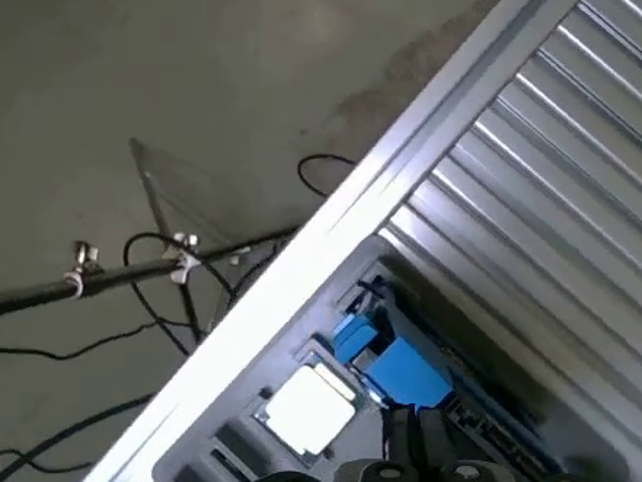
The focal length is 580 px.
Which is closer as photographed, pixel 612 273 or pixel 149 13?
pixel 612 273

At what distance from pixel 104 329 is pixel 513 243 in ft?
3.683

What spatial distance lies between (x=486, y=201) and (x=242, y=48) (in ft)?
3.284

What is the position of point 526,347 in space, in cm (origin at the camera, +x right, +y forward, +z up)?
(12.7, 34.8, -6.6)

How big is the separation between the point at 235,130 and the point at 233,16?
24.7 cm

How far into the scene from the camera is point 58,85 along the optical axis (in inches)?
50.55

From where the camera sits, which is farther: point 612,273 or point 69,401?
point 69,401

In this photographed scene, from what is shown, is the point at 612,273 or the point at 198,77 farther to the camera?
the point at 198,77

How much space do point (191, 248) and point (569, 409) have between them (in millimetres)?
619

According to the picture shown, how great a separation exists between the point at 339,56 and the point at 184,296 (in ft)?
2.024

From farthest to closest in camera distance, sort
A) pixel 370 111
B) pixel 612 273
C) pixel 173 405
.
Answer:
pixel 370 111
pixel 173 405
pixel 612 273

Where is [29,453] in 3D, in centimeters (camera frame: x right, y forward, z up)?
(-62.7, 131.0, -45.9)

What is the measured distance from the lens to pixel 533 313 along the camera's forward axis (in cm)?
34.7

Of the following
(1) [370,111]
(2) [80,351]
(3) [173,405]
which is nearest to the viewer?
(3) [173,405]

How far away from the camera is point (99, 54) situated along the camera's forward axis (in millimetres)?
1270

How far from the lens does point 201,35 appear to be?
124.0 cm

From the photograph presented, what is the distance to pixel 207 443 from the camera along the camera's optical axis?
1.120 feet

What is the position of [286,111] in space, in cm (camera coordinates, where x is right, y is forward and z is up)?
(-7.3, 121.8, 27.6)

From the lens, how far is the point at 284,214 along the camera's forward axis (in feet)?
4.001

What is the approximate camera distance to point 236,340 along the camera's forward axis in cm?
36.7

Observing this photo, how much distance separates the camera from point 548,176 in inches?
13.48

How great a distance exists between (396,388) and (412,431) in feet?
0.199

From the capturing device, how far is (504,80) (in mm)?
343
